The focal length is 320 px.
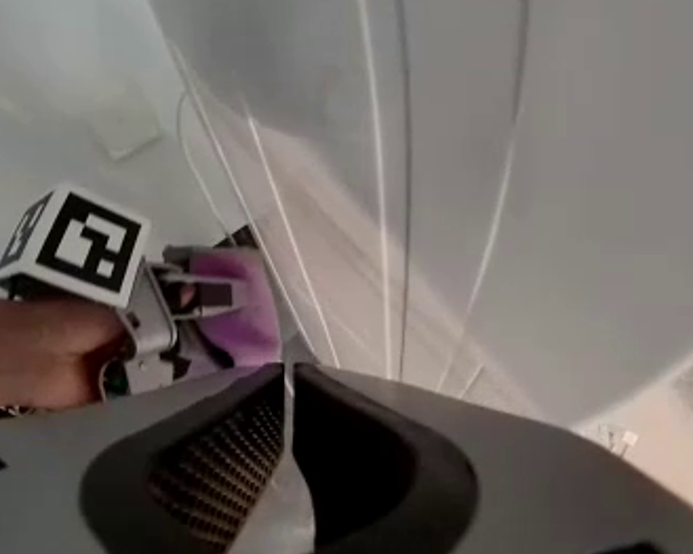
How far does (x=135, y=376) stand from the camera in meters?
0.19

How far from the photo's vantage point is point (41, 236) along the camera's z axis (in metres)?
0.12

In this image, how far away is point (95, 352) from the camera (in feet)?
0.54

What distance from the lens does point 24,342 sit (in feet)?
0.43

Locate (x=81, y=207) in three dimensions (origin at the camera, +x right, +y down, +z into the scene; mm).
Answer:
(-155, -35, 145)

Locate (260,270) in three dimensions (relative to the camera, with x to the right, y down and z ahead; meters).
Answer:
(-0.084, -0.005, 0.306)

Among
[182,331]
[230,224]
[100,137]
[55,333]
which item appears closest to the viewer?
[55,333]

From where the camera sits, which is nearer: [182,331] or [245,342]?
[182,331]

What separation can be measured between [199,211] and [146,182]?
114mm

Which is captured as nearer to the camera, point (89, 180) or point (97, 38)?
point (97, 38)

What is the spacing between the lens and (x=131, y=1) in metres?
0.25

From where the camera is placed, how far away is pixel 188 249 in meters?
0.25

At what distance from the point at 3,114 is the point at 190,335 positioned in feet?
1.24

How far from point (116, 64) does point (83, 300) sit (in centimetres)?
35.1

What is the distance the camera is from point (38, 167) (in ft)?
0.95

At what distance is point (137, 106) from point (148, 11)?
0.14 m

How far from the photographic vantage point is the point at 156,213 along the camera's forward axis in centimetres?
45.9

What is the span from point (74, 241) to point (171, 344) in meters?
0.09

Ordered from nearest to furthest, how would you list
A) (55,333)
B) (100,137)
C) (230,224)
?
(55,333)
(100,137)
(230,224)

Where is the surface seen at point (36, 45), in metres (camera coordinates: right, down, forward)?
(-0.365, -0.259, 0.201)

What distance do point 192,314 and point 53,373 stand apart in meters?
0.10

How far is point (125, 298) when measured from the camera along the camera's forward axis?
158mm

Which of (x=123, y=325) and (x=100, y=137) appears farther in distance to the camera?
(x=100, y=137)
